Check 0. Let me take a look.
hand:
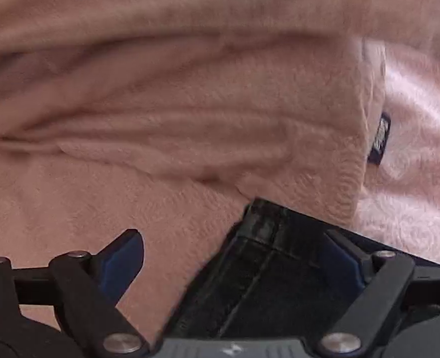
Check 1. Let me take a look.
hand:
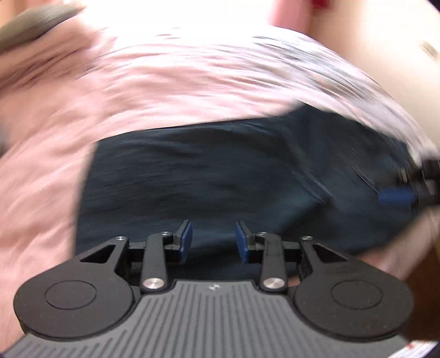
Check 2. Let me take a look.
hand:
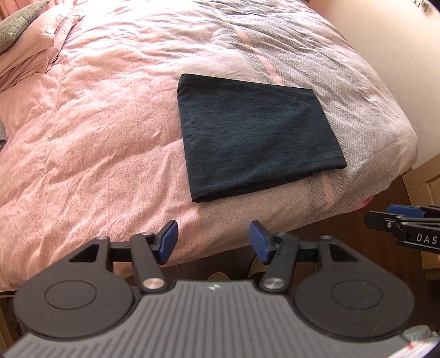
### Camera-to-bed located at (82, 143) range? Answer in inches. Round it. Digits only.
15

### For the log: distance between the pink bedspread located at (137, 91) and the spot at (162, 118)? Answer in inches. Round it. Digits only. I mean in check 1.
5

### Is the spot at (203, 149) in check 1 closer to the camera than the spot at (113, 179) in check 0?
No.

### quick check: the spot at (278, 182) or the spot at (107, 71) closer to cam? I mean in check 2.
spot at (278, 182)

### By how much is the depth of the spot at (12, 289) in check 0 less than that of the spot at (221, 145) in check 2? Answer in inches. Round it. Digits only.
12

